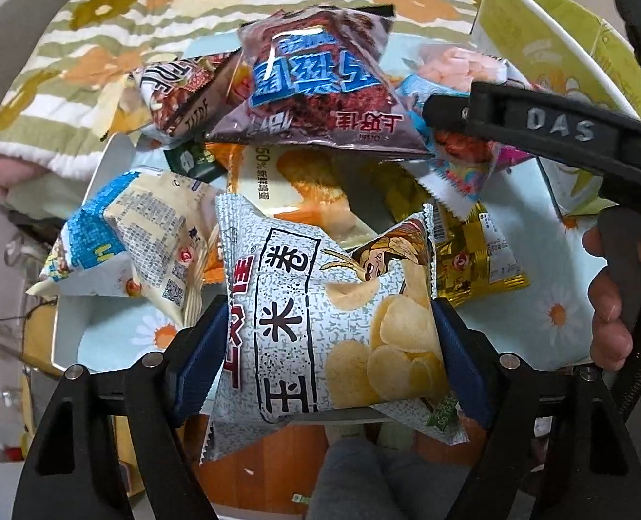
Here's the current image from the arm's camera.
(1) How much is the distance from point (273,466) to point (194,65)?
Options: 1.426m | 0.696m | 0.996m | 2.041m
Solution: 0.996m
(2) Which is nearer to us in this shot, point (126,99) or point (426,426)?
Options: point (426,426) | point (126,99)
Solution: point (426,426)
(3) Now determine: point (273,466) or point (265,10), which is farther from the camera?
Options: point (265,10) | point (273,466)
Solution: point (273,466)
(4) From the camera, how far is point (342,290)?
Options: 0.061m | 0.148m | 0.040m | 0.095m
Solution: 0.095m
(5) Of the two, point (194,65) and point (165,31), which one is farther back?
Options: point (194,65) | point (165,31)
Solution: point (165,31)
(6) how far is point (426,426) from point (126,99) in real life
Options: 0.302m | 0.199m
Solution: 0.302m
